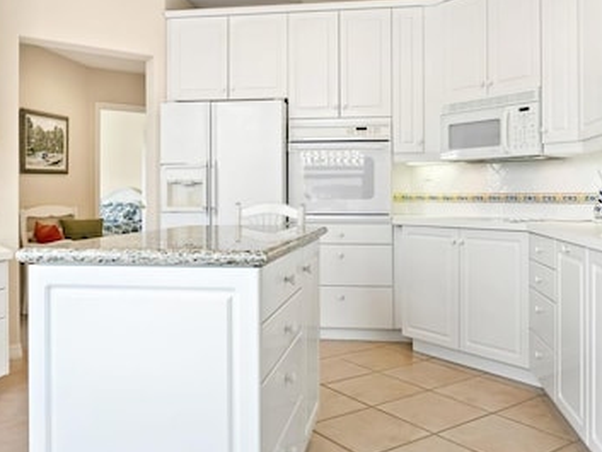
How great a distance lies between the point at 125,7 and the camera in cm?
400

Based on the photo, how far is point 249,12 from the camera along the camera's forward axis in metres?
4.12

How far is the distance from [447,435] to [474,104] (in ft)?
7.08

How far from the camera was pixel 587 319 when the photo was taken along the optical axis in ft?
6.65

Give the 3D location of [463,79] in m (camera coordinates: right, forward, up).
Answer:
(1.11, 3.68, 1.01)

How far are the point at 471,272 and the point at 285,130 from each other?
5.67ft

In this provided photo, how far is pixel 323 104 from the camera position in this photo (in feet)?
13.4

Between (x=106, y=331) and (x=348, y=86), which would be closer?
(x=106, y=331)

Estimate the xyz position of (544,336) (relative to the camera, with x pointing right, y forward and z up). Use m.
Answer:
(1.20, 2.67, -0.54)

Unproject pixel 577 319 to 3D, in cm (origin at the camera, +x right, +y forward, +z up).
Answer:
(110, 214, -37)

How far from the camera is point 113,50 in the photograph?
400 cm

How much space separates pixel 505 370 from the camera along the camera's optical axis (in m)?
3.17

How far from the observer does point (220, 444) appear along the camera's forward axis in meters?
1.42

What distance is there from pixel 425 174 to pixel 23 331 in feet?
11.2

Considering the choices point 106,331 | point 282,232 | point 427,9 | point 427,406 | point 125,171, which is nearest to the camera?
point 106,331

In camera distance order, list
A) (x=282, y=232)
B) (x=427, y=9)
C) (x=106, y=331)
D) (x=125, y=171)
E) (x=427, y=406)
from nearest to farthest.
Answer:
(x=106, y=331), (x=282, y=232), (x=427, y=406), (x=427, y=9), (x=125, y=171)

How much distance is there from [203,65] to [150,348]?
10.4ft

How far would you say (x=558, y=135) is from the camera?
314 cm

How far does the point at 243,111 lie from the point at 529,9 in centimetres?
204

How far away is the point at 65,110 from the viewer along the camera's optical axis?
230 inches

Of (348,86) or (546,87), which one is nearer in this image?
(546,87)

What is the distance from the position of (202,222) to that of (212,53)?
4.25ft
